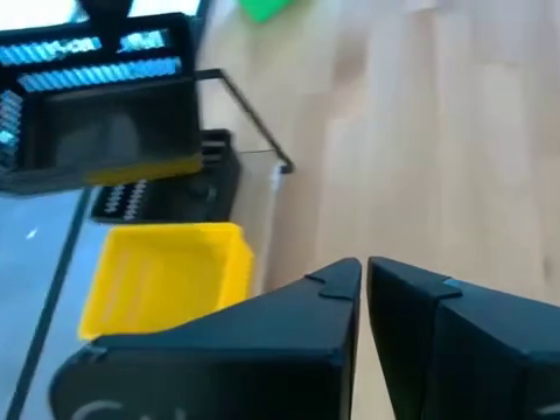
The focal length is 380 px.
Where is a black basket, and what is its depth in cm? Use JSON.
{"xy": [76, 116], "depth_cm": 29.4}
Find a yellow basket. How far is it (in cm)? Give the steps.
Pixel: (173, 275)
Opposite edges: (92, 285), (252, 265)
Apparent size = sqrt((252 - 92)^2 + (285 - 265)^2) = 161 px
Physical size ≈ 15.8 cm
Depth = focal length * physical size / apparent size = 380 * 15.8 / 161 = 37.3 cm
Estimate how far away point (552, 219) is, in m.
0.377
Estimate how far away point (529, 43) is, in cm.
45.7
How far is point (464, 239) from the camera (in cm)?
39.5
